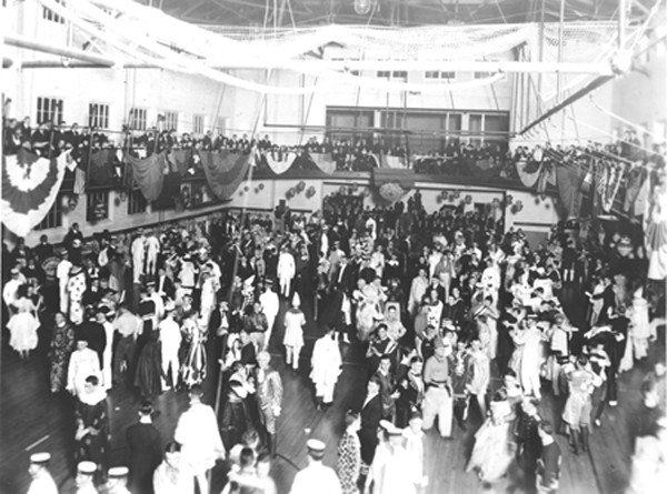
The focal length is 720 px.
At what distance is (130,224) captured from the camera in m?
22.6

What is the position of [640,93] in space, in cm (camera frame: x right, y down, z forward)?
(954, -476, 2220)

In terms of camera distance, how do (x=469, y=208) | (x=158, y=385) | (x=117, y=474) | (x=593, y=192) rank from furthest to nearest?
(x=469, y=208)
(x=593, y=192)
(x=158, y=385)
(x=117, y=474)

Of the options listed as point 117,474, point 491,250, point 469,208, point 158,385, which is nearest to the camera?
point 117,474

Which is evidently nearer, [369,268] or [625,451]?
[625,451]

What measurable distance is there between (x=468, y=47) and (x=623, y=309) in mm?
5307

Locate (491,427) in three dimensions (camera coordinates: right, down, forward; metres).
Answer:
(1.79, 2.05, 8.08)

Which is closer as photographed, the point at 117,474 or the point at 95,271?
the point at 117,474

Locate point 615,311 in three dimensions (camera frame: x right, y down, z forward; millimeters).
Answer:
(4732, 1083, 12016)

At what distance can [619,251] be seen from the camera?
15836 mm

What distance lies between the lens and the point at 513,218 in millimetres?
28172

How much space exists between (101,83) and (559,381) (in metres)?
16.1

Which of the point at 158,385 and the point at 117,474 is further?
the point at 158,385

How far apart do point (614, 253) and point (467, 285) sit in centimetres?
449

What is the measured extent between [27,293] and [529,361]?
327 inches

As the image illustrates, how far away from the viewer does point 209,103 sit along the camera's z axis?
1186 inches

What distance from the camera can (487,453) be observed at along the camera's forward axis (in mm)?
8086

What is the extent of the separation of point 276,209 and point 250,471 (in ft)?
72.4

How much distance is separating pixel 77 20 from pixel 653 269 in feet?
32.9

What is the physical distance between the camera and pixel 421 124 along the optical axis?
32750 millimetres

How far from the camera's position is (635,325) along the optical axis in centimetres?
1272

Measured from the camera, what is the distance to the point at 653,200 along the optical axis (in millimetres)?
13266

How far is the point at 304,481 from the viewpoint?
21.6 ft
